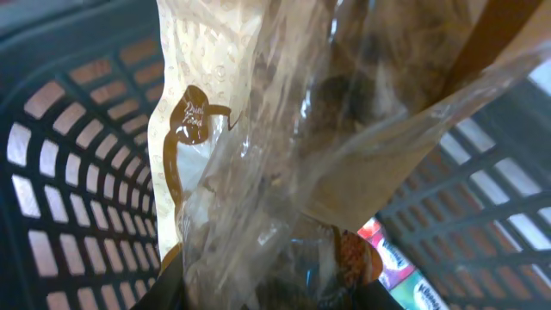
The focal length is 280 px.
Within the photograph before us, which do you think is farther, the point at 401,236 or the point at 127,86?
the point at 401,236

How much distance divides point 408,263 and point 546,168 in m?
0.168

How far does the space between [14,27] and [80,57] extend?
33mm

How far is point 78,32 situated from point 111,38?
0.018 m

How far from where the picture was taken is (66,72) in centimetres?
18.7

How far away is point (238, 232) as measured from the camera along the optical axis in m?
0.077

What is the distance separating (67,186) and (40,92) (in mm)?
67

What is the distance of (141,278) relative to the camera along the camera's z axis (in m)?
0.236

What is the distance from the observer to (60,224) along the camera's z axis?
180mm

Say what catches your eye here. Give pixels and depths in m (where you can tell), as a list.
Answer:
- basket wall (70, 172): 0.209 m
- bag (284, 129)

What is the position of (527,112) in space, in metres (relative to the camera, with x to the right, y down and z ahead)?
(0.146, -0.024, 0.159)

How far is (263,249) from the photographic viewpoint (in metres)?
0.073

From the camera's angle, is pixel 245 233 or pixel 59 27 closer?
pixel 245 233

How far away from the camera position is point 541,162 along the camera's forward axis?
0.168 metres

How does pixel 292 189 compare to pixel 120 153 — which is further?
pixel 120 153

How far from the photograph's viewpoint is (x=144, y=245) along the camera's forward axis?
10.58 inches

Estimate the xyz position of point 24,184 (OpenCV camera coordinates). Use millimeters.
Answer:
(-150, 19, 167)

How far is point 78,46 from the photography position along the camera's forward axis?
179 mm
